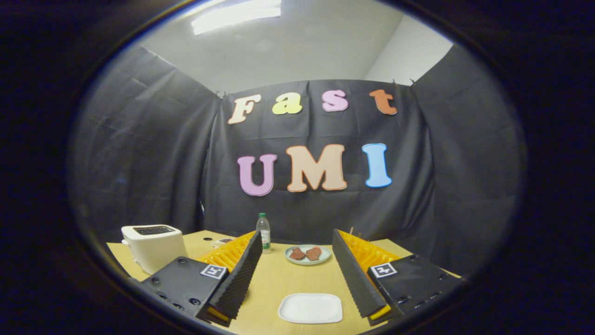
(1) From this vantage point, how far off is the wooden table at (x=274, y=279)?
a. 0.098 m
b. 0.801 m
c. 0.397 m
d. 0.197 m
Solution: c
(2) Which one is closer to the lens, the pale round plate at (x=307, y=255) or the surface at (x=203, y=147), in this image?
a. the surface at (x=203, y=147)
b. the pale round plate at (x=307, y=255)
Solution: b
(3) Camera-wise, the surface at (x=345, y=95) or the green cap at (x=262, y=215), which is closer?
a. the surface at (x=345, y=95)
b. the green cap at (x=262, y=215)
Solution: b
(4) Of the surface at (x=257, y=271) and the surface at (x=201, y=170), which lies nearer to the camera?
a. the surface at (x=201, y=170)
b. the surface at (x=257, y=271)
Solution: b
